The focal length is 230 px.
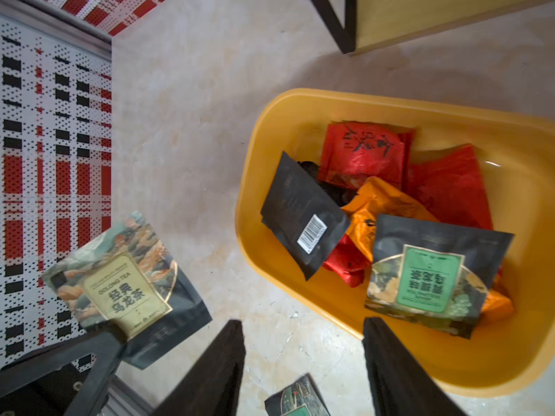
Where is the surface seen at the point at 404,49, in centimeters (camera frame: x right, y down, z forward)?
(12.2, -14.2, 21.0)

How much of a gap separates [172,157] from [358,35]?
0.346m

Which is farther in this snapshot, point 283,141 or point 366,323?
point 283,141

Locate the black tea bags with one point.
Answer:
(301, 212)

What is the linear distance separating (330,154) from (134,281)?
0.625ft

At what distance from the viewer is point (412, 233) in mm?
157

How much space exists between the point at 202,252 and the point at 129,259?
0.213 m

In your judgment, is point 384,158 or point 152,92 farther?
point 152,92

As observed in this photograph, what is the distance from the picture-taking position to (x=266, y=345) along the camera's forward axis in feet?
1.015

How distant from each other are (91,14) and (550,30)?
737 mm

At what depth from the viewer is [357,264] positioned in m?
0.200

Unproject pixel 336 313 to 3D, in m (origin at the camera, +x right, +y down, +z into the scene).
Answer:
(0.050, 0.081, 0.188)

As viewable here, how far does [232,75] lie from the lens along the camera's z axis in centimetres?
34.6

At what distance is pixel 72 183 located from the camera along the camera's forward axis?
0.570 metres

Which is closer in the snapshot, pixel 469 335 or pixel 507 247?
pixel 507 247

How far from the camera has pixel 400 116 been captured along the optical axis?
16.9cm

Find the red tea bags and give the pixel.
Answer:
(362, 155)

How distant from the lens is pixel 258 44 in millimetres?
318

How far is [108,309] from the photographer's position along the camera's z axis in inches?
6.84
